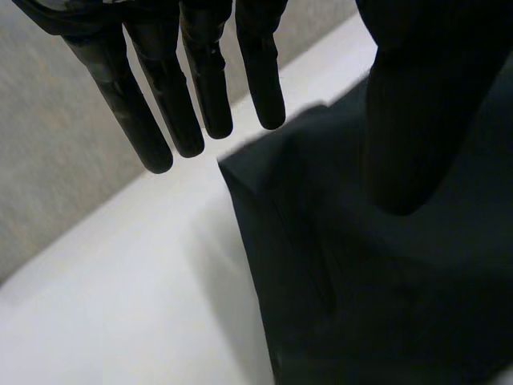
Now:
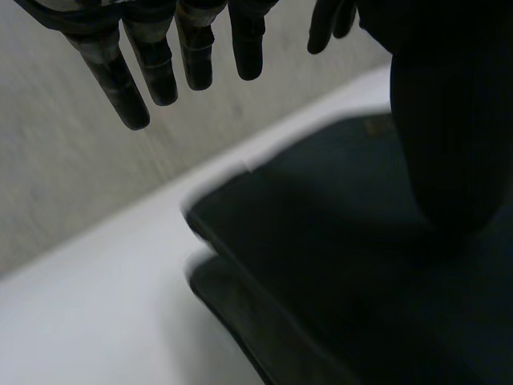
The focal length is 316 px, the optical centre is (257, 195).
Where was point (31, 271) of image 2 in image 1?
[104, 215]
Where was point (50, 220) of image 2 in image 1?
[114, 160]
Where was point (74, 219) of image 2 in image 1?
[138, 157]
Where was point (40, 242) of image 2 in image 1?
[106, 184]
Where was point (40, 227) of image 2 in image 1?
[104, 168]
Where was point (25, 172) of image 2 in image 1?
[80, 106]
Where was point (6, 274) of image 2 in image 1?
[78, 220]
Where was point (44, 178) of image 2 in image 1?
[101, 111]
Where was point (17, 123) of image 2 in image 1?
[62, 46]
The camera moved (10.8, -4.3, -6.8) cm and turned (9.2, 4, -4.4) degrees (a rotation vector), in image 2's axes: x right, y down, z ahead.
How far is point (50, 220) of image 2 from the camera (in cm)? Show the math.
Same point in image 1: (114, 160)
Lens distortion: small
Without the rotation = (114, 160) rotated by (-9.2, -4, 4.4) degrees = (89, 199)
Disparity in x = 89 − 50 = 39 px
Pixels from centre = 89 − 257 = -168 px
Depth = (focal length × move right − pixels from centre × move ahead) ÷ disparity = (316 × 10.8 − (-168) × (-6.8)) ÷ 39 = (3412.8 − 1142.4) ÷ 39 = 2270.4 ÷ 39 = 58.2 cm
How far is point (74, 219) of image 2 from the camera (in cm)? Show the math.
Same point in image 1: (138, 157)
Lens distortion: small
Without the rotation = (138, 157) rotated by (-9.2, -4, 4.4) degrees = (115, 197)
Disparity in x = 115 − 74 = 41 px
Pixels from centre = 115 − 257 = -142 px
Depth = (focal length × move right − pixels from centre × move ahead) ÷ disparity = (316 × 10.8 − (-142) × (-6.8)) ÷ 41 = (3412.8 − 965.6) ÷ 41 = 2447.2 ÷ 41 = 59.7 cm
